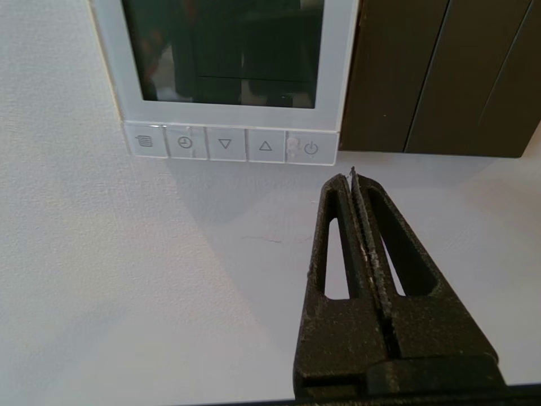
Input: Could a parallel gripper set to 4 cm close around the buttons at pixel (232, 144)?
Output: Yes.
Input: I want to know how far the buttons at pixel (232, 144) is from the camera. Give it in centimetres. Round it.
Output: About 15 cm.
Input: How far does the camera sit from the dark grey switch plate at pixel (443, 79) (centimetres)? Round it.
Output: About 14 cm.
